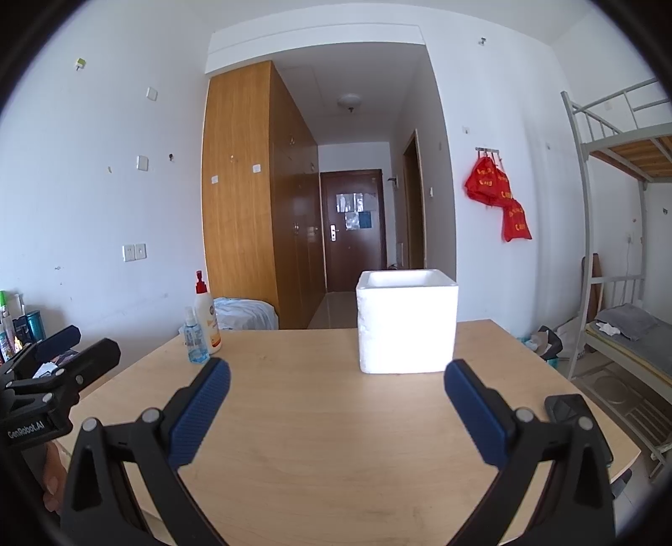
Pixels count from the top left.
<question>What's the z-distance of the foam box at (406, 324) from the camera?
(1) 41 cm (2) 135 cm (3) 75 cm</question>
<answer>(1)</answer>
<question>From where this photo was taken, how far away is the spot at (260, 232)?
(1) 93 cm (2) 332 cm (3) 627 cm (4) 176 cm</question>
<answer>(4)</answer>
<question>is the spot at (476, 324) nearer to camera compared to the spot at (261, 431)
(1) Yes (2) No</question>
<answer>(2)</answer>
